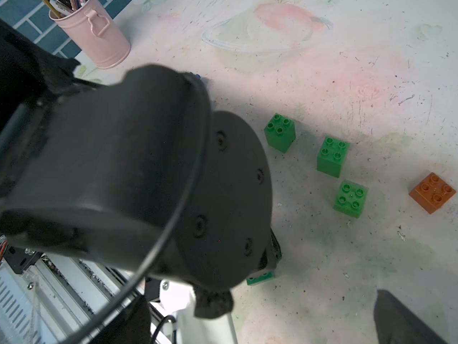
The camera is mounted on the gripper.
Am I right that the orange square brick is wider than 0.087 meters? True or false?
False
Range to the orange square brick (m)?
About 0.281 meters
